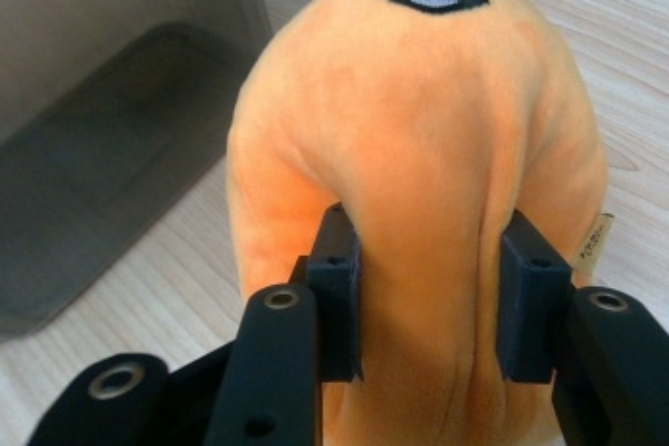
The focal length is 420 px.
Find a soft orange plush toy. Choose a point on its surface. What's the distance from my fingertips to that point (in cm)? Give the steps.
Where the fingertips would meet: at (410, 247), depth: about 11.2 cm
Soft orange plush toy: at (414, 116), depth: about 8.7 cm
Ahead = object depth - fingertip depth = 8.7 - 11.2 = -2.5 cm
Right of the fingertips: about -0.1 cm
Down from the fingertips: about -2.9 cm
Distance = sqrt(ahead^2 + right^2 + down^2) = sqrt((-2.5)^2 + (-0.1)^2 + (-2.9)^2) = 3.8 cm
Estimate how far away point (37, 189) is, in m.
0.23
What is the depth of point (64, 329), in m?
0.19
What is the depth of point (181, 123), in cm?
23.9
